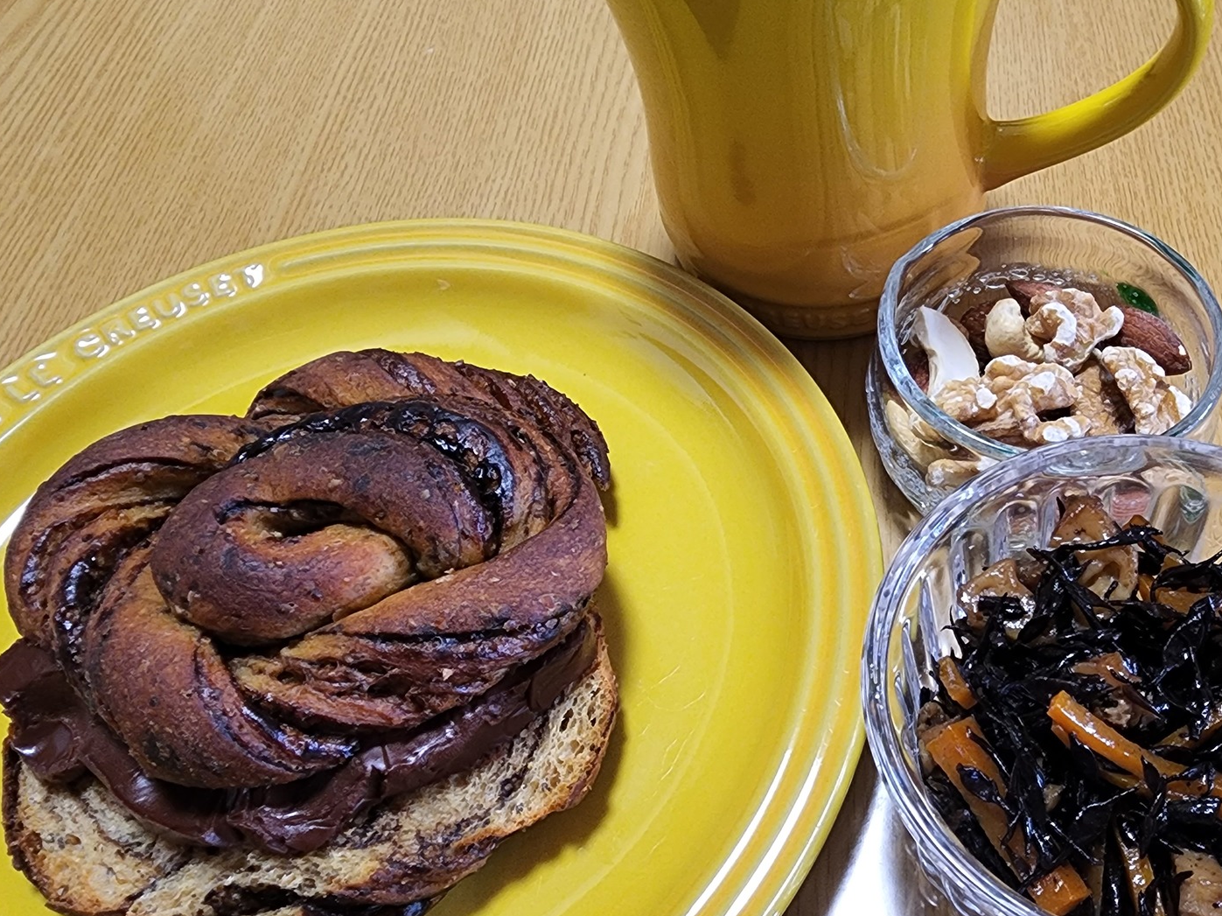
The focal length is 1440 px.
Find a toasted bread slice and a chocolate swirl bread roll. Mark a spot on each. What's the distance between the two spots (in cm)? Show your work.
Toasted bread slice: at (322, 880), depth ≈ 24.7 cm
Chocolate swirl bread roll: at (306, 656), depth ≈ 24.7 cm
Gap in the image plane ≈ 3.9 cm
Depth gap = 24.7 - 24.7 = 0.0 cm
Straight-line distance = √(gap in the image plane² + depth gap²) = √(3.9² + 0.0²) = 3.9 cm
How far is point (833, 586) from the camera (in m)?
0.275
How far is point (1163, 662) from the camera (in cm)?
24.2
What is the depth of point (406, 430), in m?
0.269
